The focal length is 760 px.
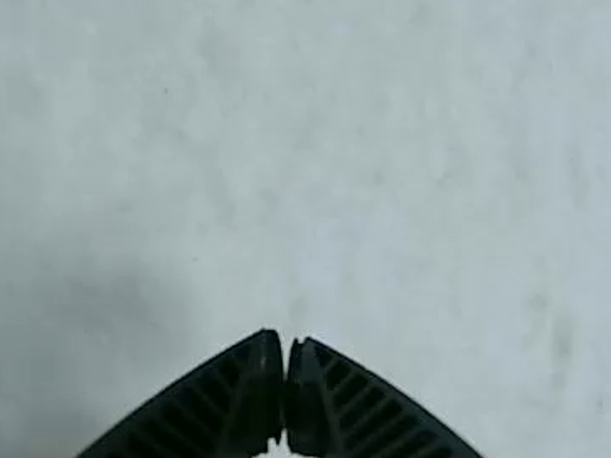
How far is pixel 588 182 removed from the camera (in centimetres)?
20.5

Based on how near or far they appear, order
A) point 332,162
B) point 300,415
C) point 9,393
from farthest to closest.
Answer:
1. point 332,162
2. point 9,393
3. point 300,415

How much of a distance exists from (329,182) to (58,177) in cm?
5.9

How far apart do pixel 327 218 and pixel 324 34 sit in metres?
0.044

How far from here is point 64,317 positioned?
0.489 feet

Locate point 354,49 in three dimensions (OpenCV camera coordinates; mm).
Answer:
(12, -43, 184)

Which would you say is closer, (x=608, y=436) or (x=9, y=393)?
(x=9, y=393)

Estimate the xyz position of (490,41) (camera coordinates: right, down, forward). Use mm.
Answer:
(48, -48, 200)

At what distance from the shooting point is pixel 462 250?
0.613 feet

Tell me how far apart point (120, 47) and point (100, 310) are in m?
0.055

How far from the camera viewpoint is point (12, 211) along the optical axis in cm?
14.9

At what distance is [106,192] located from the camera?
156mm

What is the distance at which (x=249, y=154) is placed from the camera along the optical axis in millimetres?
170

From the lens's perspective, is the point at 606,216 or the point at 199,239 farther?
the point at 606,216

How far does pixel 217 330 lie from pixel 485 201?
0.251ft

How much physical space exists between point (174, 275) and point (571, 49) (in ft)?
0.415

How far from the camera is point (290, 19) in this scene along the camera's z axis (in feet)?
0.587

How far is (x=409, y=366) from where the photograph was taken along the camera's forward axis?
17.6cm

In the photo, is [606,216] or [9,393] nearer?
[9,393]

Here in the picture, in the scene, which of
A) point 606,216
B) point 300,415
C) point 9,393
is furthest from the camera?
point 606,216

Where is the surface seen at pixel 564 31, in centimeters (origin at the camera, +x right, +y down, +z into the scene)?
(7.0, -5.4, 21.0)

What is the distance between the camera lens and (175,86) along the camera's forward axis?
16.6cm

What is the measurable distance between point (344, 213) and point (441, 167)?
3.0 centimetres
